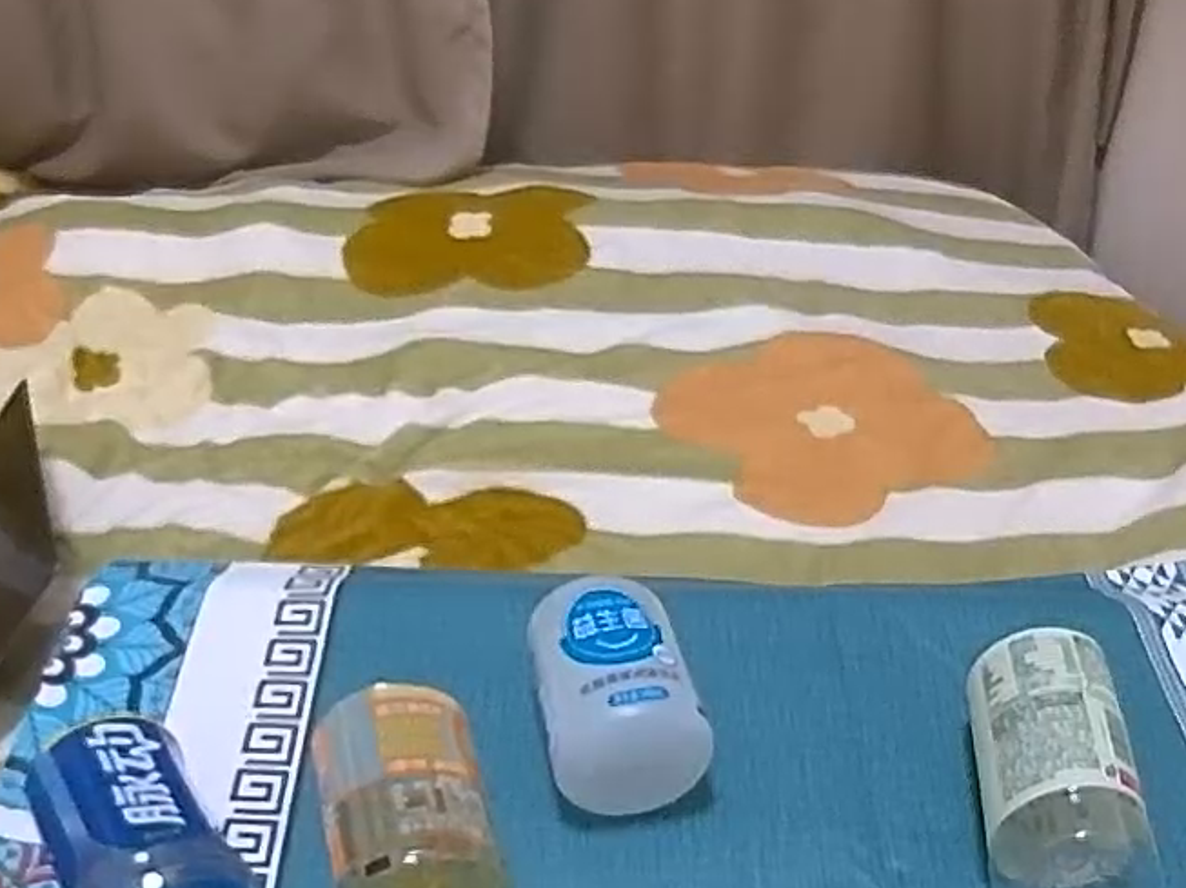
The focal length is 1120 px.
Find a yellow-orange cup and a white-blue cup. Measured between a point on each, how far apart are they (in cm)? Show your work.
Yellow-orange cup: pixel (413, 816), depth ≈ 35.6 cm
White-blue cup: pixel (620, 698), depth ≈ 39.1 cm
Difference in the image plane ≈ 7.8 cm
Depth difference = 39.1 - 35.6 = 3.5 cm
Straight-line distance = √(difference in the image plane² + depth difference²) = √(7.8² + 3.5²) = 8.5 cm
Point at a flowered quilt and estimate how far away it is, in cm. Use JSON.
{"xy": [433, 353], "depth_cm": 102.0}
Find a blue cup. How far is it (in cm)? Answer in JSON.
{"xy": [142, 845], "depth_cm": 34.1}
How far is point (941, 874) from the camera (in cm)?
39.6
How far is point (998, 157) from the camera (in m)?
1.459
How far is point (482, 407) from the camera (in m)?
0.958
